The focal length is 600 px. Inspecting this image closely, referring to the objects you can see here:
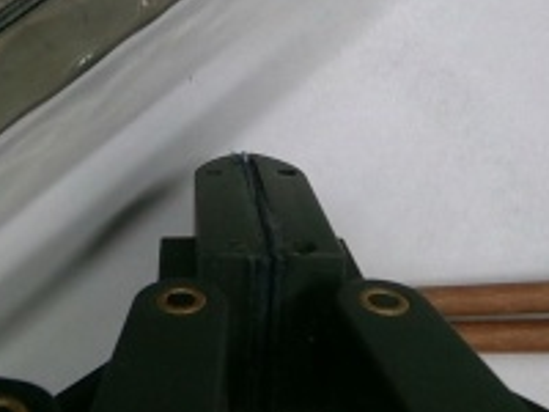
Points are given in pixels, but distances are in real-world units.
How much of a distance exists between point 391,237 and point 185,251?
0.168 feet

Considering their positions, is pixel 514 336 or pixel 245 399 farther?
pixel 514 336

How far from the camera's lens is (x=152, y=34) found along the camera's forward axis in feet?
0.410

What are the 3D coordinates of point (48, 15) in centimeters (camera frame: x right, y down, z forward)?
(-3.7, -3.1, 9.2)

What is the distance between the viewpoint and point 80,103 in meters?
0.117

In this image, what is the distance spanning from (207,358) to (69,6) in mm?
66

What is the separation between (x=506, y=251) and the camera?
125 mm

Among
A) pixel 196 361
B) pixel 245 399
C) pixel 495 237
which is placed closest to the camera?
pixel 196 361

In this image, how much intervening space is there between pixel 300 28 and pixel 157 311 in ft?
0.275

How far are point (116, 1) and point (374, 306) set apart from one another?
0.073 meters

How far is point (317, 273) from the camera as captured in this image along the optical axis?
0.256 feet

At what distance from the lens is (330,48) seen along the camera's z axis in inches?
5.18

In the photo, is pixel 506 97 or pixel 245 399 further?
pixel 506 97

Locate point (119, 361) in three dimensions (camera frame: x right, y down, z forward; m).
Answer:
(-0.016, 0.016, 0.060)

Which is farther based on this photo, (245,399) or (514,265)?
(514,265)

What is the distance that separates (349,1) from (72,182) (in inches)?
2.91

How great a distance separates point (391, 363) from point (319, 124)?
71 millimetres

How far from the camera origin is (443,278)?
12.1 cm

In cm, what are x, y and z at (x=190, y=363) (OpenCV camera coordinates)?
(-0.9, 1.6, 6.1)

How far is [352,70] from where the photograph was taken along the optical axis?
131 mm

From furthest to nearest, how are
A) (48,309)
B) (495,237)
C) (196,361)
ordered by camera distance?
(495,237), (48,309), (196,361)

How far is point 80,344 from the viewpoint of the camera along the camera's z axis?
10.5 cm

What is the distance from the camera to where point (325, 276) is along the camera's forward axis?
78 millimetres
